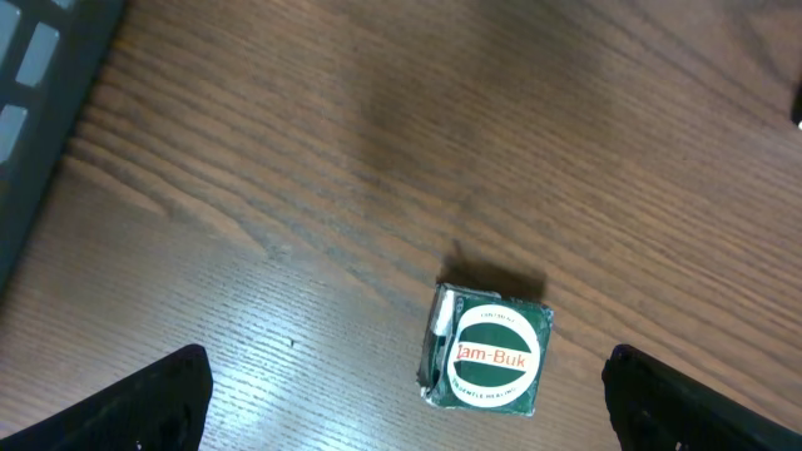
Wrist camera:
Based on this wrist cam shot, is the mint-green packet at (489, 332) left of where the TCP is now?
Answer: No.
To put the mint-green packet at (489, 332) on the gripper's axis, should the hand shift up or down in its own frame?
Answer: Down.
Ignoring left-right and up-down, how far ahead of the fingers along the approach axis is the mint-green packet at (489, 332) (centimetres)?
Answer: 10.0 centimetres.
